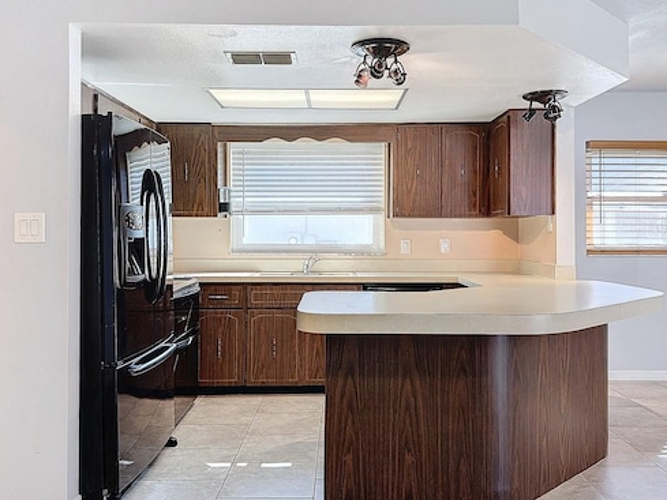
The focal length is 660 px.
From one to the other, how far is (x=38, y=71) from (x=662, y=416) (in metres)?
4.10

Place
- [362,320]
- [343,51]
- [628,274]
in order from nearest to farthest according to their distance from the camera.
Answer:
[362,320] → [343,51] → [628,274]

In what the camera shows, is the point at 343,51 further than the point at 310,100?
No

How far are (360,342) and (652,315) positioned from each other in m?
3.48

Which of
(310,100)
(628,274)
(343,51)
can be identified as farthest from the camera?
(628,274)

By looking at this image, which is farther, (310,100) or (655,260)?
(655,260)

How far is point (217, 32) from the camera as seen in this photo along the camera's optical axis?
8.99 ft

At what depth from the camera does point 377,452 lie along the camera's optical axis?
2796mm

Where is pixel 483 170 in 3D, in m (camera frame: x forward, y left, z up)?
(5.09, -1.16, 0.61)

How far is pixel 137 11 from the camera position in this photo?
2.65m

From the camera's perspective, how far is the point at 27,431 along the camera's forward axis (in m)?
2.67

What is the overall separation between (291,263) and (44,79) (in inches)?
117

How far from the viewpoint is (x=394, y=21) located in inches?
104

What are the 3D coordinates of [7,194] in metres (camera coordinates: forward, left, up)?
(2.65, 1.30, 0.22)

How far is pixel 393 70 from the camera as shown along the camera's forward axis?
9.60ft

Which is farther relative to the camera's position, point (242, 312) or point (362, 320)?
point (242, 312)

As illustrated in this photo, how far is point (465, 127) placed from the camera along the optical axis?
5.09 m

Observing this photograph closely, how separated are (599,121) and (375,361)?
11.4 feet

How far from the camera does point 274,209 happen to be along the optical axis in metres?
5.41

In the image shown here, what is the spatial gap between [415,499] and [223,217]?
3.06 metres

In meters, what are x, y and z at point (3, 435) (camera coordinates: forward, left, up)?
(2.67, 1.32, -0.74)

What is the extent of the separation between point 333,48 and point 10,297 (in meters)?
1.73

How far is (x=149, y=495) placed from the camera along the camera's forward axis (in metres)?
2.99
